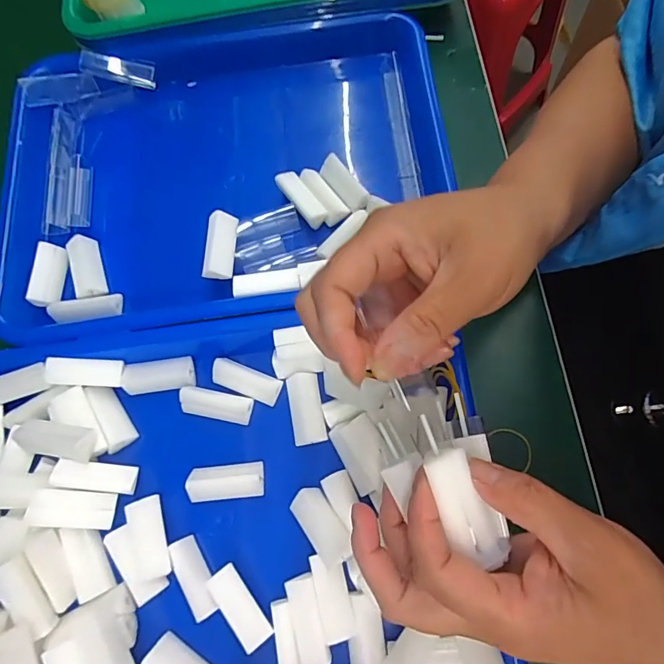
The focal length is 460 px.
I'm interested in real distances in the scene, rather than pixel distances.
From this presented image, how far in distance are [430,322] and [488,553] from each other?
102mm

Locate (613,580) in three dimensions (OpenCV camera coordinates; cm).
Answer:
(10.8, 9.6, 16.8)

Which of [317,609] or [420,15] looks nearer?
[317,609]

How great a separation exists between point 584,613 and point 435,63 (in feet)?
1.360

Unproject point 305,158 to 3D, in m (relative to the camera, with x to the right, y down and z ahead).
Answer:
(-0.021, -0.143, 0.378)

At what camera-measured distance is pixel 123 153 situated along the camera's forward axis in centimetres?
39.3

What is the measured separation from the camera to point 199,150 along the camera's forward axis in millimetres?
398

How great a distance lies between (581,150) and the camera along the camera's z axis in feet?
0.780

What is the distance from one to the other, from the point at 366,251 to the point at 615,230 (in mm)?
155

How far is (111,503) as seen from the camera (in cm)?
28.8

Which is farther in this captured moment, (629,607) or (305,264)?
(305,264)

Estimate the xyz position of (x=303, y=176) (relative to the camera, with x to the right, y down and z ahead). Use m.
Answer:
(-0.021, -0.118, 0.348)

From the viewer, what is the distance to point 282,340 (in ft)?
0.973

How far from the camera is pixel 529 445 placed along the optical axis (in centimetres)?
28.5

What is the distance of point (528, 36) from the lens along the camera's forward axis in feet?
3.738

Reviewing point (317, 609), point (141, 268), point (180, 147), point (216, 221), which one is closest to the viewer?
point (317, 609)

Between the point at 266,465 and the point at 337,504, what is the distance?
52mm

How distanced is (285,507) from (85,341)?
0.564 feet

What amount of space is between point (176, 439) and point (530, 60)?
138.0 cm

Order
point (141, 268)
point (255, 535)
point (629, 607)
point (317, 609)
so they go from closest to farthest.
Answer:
point (629, 607) < point (317, 609) < point (255, 535) < point (141, 268)

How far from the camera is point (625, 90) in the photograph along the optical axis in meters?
0.262

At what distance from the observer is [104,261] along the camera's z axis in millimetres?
353

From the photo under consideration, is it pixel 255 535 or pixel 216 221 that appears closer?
pixel 255 535
